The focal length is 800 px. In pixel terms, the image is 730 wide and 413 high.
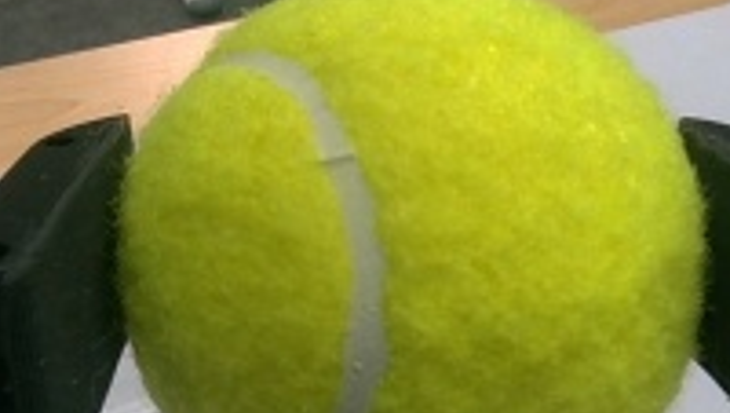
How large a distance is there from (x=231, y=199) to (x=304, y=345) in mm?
17

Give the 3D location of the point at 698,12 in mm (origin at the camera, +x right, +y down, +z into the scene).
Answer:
(179, -104, 433)

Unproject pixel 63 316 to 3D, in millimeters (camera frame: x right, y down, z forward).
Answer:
(-32, 12, 83)

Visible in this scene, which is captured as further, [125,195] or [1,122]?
[1,122]

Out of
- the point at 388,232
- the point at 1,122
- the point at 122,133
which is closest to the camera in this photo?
the point at 388,232

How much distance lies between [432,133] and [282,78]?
18 mm

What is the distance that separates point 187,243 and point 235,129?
0.014 metres

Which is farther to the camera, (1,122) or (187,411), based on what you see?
(1,122)

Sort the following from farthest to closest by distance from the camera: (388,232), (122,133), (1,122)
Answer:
(1,122), (122,133), (388,232)

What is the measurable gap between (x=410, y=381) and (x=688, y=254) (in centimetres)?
3.8

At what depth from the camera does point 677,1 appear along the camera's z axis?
0.480 meters

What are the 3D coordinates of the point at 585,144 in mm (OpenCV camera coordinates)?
(24, -7, 87)

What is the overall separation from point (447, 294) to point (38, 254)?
41 mm

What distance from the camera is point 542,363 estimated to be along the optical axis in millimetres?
82

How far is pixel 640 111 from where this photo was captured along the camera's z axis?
0.311 ft

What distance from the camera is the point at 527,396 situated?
8.3cm

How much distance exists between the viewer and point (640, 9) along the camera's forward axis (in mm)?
473

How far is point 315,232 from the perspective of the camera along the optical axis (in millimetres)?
81

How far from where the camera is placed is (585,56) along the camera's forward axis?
0.094 m

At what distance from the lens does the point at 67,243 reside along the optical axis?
85mm

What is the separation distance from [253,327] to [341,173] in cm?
1.9

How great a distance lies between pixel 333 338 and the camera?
0.081m

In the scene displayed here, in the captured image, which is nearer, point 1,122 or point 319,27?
point 319,27
